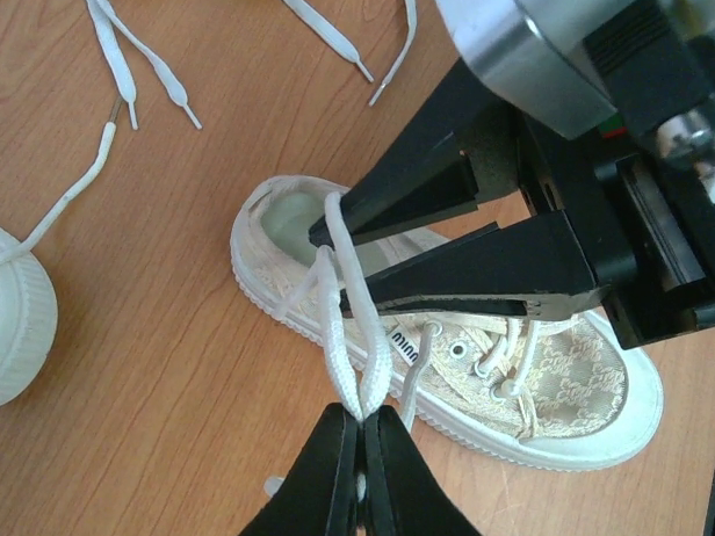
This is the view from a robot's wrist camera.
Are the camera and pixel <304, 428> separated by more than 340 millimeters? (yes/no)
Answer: no
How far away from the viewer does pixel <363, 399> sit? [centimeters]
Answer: Estimated at 8.7 centimeters.
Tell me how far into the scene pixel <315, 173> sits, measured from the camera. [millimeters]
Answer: Around 292 millimeters.
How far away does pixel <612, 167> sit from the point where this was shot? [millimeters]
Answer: It's about 106 millimeters away.
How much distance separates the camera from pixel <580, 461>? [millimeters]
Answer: Estimated at 225 millimeters.
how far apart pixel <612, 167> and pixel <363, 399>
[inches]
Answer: I'd say 3.1 inches.
